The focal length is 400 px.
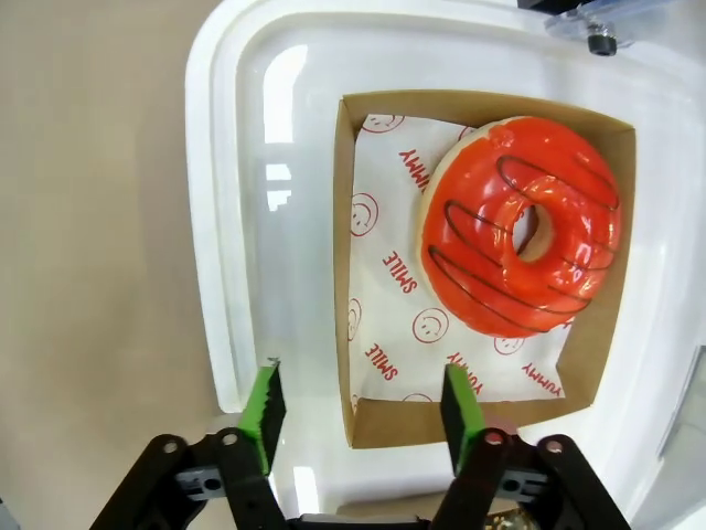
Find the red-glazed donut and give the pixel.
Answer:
(519, 226)

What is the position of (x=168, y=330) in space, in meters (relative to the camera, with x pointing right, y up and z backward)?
(-0.090, -0.027, -0.178)

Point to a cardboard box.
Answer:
(344, 221)

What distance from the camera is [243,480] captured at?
8.4 centimetres

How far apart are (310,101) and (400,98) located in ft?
0.122

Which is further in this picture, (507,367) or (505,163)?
(507,367)

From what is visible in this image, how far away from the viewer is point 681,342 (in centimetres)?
21.1

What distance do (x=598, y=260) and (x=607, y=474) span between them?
222 mm

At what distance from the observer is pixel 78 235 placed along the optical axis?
0.160m

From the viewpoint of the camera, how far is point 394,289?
0.178m

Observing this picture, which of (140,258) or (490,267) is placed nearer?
(490,267)

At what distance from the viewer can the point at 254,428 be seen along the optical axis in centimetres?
10.6

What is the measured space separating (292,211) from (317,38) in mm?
72

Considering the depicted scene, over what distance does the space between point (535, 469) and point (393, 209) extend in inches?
4.54

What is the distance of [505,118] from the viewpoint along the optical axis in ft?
0.480

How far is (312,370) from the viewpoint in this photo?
18.6cm

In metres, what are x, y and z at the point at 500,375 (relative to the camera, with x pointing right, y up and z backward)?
(0.079, -0.055, -0.201)

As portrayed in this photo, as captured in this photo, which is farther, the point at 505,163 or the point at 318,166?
the point at 318,166

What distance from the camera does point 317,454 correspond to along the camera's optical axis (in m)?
0.201
